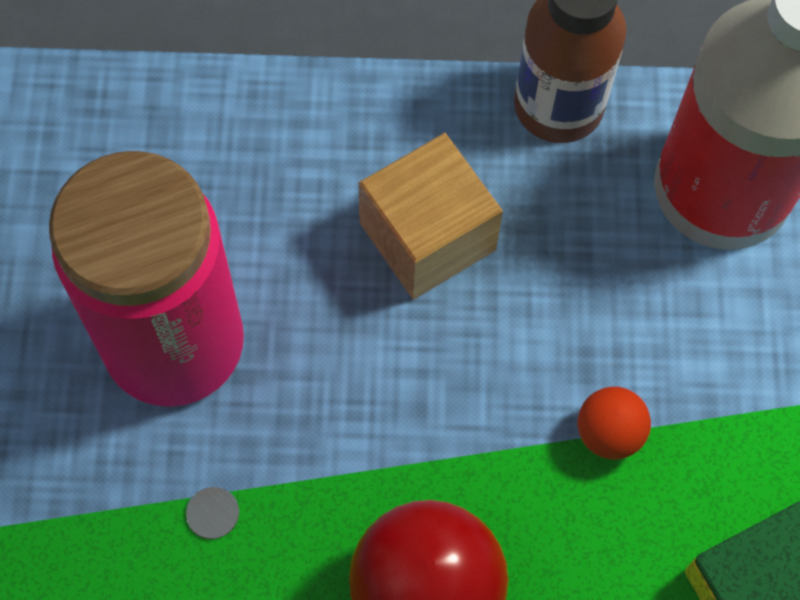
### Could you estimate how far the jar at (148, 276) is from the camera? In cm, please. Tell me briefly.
Looks like 56.6 centimetres.

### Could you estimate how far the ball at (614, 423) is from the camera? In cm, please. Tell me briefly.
It's about 65.9 centimetres away.

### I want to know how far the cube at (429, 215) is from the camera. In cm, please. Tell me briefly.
Maybe 67.7 centimetres.

